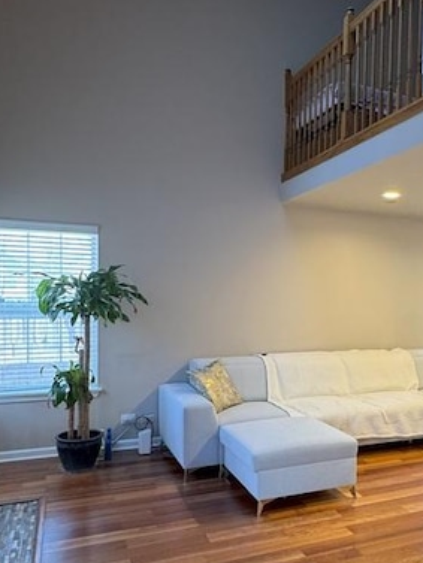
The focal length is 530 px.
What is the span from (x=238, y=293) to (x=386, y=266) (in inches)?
71.0

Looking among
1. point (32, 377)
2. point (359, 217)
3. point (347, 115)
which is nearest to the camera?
point (347, 115)

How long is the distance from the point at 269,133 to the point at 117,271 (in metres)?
2.01

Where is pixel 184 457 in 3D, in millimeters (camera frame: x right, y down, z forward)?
(-177, 1348, 4046)

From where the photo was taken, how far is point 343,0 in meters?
5.63

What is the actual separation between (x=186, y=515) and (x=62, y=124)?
333 centimetres

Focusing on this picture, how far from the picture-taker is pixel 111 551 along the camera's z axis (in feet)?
9.78

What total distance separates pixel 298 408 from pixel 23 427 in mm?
2323

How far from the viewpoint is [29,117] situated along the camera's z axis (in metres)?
4.79

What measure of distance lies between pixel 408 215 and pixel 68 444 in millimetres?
4150

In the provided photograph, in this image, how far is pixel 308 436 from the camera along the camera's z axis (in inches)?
141

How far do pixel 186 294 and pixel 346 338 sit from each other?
6.03ft

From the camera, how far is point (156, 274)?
5.02 meters

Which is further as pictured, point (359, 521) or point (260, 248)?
point (260, 248)

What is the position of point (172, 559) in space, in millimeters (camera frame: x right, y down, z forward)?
(-192, 1506, 2854)

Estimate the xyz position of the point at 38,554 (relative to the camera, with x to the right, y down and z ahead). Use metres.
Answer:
(-0.91, 1.50, 3.01)

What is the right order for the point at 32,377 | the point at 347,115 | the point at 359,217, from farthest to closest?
the point at 359,217 > the point at 32,377 > the point at 347,115

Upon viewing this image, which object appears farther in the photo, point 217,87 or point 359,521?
point 217,87

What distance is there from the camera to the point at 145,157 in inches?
198

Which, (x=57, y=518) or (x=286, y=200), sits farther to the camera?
(x=286, y=200)

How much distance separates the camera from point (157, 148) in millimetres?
5057

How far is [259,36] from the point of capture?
535 cm

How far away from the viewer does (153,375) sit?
4.99 meters
